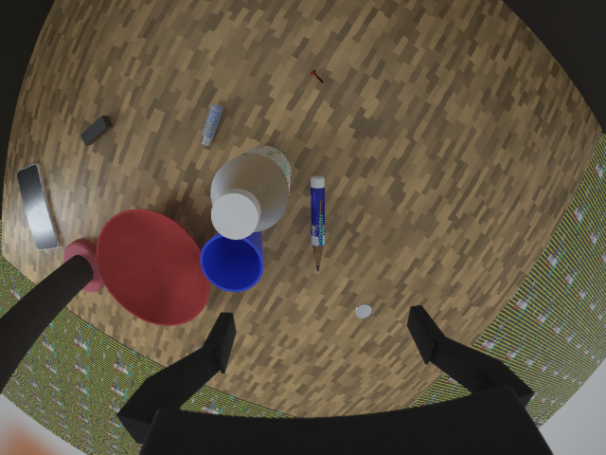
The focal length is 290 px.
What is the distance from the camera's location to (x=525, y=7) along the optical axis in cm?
23.7

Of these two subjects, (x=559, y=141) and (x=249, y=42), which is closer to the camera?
(x=249, y=42)

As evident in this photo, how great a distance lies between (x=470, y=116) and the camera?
0.325 metres

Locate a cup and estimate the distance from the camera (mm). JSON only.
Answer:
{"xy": [233, 262], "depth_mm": 355}

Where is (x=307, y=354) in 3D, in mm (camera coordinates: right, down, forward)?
(7, 211, 450)

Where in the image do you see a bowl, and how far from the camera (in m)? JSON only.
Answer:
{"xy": [152, 267], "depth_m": 0.387}

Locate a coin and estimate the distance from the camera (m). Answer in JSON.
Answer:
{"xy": [363, 311], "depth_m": 0.419}

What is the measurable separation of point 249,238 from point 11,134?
484 mm

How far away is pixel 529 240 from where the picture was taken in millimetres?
390

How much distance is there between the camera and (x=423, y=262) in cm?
39.6

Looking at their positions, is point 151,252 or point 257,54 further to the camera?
point 151,252

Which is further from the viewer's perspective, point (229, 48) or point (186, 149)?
point (186, 149)

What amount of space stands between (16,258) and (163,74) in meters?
0.488

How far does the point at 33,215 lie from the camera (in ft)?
1.142

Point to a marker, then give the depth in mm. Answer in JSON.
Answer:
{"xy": [317, 216], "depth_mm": 351}

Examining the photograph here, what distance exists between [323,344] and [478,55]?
49.1 centimetres

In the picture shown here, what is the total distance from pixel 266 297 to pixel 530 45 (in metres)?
0.561

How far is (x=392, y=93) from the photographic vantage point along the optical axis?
0.317 metres

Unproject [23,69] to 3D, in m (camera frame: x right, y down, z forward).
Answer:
(-0.583, -0.329, 0.337)

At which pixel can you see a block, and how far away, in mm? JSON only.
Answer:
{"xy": [97, 130], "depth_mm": 305}

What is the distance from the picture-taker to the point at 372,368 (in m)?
0.467

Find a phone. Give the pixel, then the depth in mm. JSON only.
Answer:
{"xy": [38, 207], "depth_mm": 344}

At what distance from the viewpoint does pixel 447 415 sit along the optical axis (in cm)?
4.5
